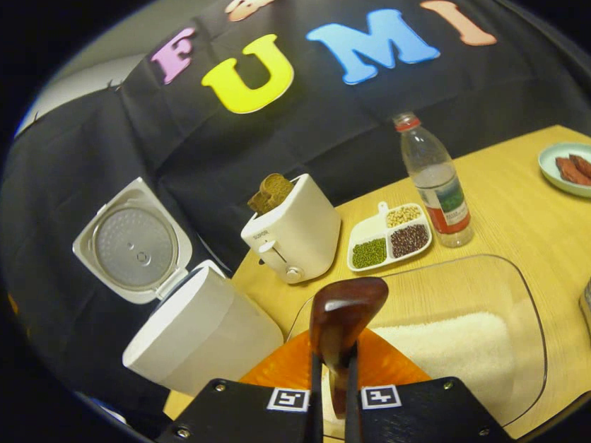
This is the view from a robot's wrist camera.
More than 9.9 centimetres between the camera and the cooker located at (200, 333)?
Yes.
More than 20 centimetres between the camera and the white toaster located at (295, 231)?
Yes.
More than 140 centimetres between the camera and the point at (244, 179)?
No.
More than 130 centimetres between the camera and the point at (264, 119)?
No.
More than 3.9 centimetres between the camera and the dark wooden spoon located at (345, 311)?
Yes.
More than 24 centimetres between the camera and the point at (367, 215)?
Yes.
